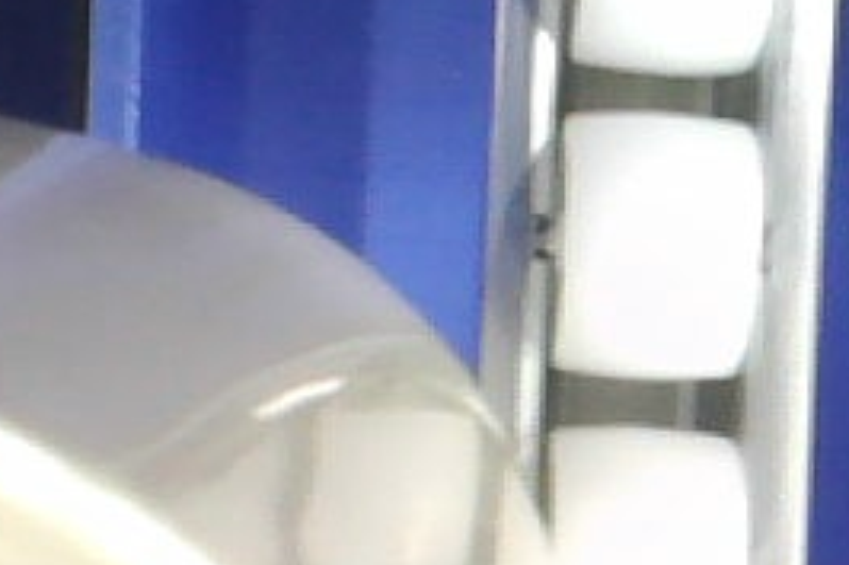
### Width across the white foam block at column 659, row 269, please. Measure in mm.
Around 24 millimetres

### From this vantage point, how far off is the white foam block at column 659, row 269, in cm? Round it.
Around 19 centimetres

